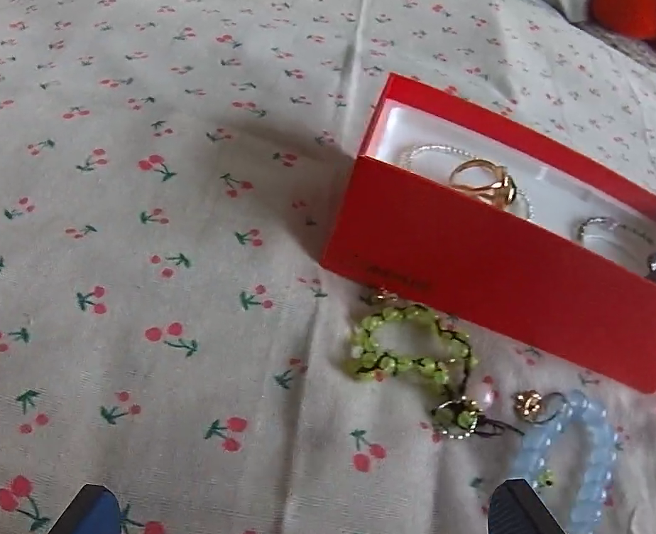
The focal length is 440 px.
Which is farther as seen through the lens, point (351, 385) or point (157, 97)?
point (157, 97)

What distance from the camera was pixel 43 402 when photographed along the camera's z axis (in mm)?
146

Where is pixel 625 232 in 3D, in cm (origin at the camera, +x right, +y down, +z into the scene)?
(15.8, -2.3, 24.7)

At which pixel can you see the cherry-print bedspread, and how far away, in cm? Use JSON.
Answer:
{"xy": [94, 285], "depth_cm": 18.0}

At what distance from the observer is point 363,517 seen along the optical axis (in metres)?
0.148

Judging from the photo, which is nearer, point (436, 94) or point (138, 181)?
point (138, 181)

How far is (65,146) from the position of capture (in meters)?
0.223

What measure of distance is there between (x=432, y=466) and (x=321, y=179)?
14.9 cm

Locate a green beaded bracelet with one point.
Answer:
(403, 347)

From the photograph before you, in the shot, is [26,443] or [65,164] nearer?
[26,443]

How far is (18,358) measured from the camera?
15.3 centimetres

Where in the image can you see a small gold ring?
[528, 404]

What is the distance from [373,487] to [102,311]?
11.2cm

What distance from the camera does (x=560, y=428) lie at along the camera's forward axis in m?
0.196

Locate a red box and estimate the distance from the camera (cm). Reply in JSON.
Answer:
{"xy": [491, 279], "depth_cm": 20.7}

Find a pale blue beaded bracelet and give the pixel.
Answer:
(580, 464)

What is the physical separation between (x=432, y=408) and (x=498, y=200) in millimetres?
90

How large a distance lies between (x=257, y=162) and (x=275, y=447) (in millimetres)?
143

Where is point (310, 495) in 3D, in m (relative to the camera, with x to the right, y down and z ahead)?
(-0.005, 0.069, 0.149)

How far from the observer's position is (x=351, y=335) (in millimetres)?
200

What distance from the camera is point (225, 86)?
0.965ft

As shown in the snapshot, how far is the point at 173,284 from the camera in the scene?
189 millimetres
